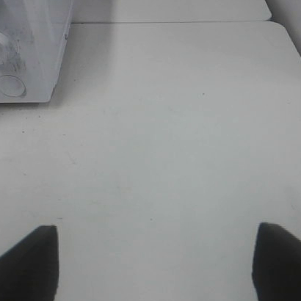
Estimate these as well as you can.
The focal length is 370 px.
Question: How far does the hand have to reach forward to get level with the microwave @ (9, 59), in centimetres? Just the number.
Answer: 37.7

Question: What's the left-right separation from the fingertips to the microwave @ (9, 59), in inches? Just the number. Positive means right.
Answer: -6.9

